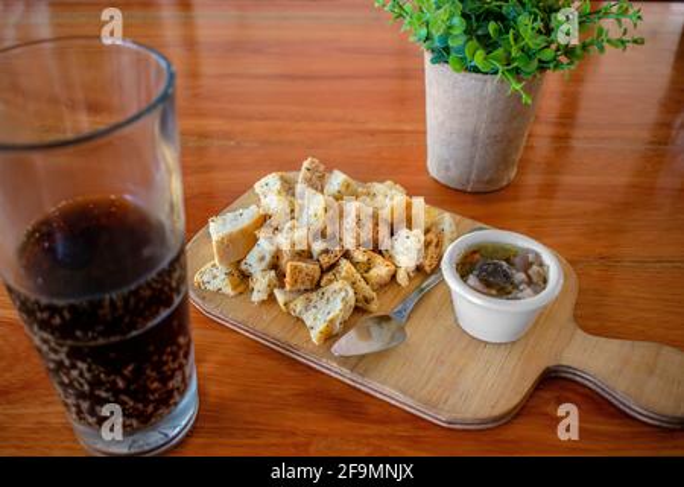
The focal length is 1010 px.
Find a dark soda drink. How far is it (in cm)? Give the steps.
Position in the image: (108, 309)
Endpoints: (75, 200), (142, 428)
Apparent size = sqrt((142 - 75)**2 + (428 - 200)**2) = 238 px
Physical size ~ 10.4 cm
Depth = focal length * physical size / apparent size = 1010 * 10.4 / 238 = 44.1 cm
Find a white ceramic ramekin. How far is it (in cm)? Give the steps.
Position in the image: (491, 308)
Endpoints: (452, 244), (529, 326)
Apparent size = sqrt((529 - 452)**2 + (326 - 244)**2) = 112 px
Physical size ~ 5.8 cm
Depth = focal length * physical size / apparent size = 1010 * 5.8 / 112 = 52.3 cm
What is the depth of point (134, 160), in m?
0.431
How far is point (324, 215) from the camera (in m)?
0.566
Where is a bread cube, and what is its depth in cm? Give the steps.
Position in the image: (234, 233)
Endpoints: (216, 262), (256, 206)
Apparent size = sqrt((256 - 216)**2 + (262 - 206)**2) = 69 px
Physical size ~ 3.8 cm
Depth = focal length * physical size / apparent size = 1010 * 3.8 / 69 = 55.6 cm
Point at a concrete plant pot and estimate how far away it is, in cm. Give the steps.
Position in the image: (475, 128)
Endpoints: (464, 73), (487, 190)
Apparent size = sqrt((487 - 464)**2 + (190 - 73)**2) = 119 px
Physical size ~ 7.4 cm
Depth = focal length * physical size / apparent size = 1010 * 7.4 / 119 = 62.8 cm
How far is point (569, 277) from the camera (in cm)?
56.5
